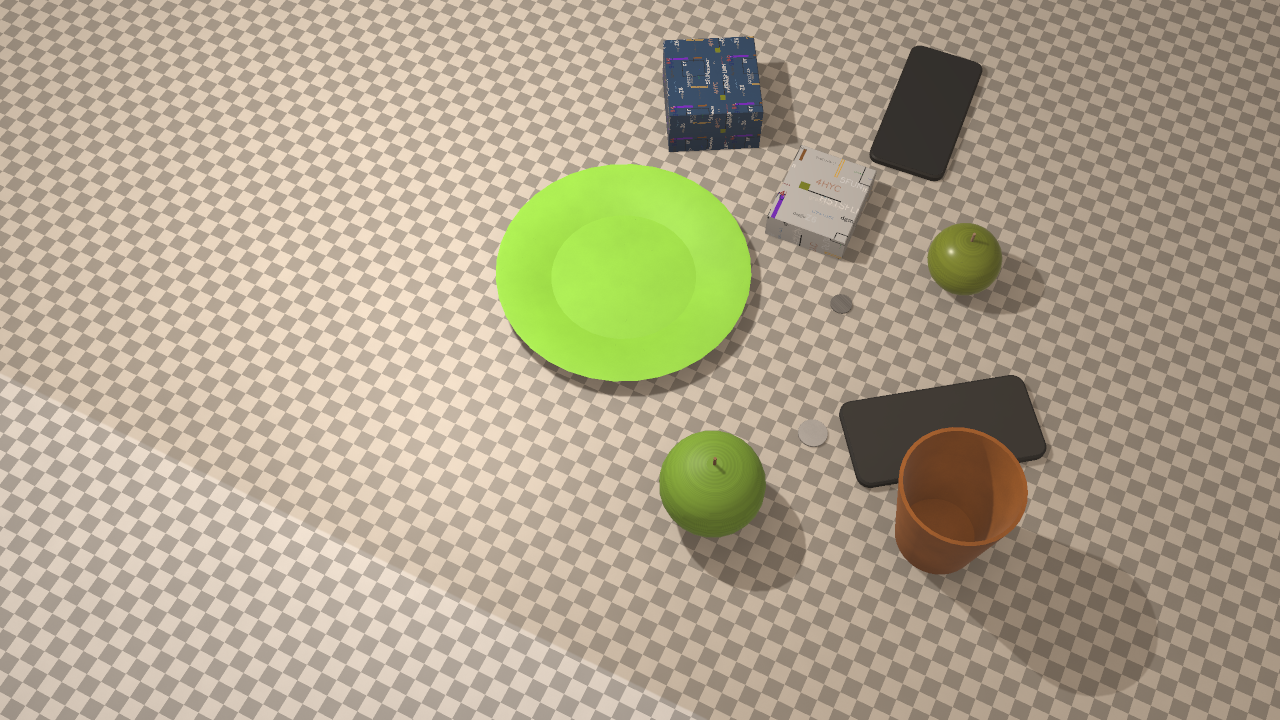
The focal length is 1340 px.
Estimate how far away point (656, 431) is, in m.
1.089
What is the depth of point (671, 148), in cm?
121.6
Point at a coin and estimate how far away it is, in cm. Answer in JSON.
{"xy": [812, 433], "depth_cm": 108.5}
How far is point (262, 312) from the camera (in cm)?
114.3
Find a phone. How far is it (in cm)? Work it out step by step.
Location: (926, 113)
Opposite edges: (891, 99), (961, 125)
Apparent span = √((961 - 891)² + (125 - 99)²) = 75 px
True span ≈ 6.9 cm
Depth = focal length · true span / apparent span = 1340 · 6.9 / 75 = 123.3 cm
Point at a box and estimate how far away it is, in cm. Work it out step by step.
Location: (712, 94)
Opposite edges: (710, 38), (715, 149)
Apparent span = √((715 - 710)² + (149 - 38)²) = 111 px
True span ≈ 10.1 cm
Depth = focal length · true span / apparent span = 1340 · 10.1 / 111 = 121.9 cm
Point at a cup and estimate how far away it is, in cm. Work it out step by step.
Location: (956, 498)
Opposite edges: (895, 537), (1010, 451)
Apparent span = √((1010 - 895)² + (537 - 451)²) = 144 px
True span ≈ 10.7 cm
Depth = focal length · true span / apparent span = 1340 · 10.7 / 144 = 99.6 cm
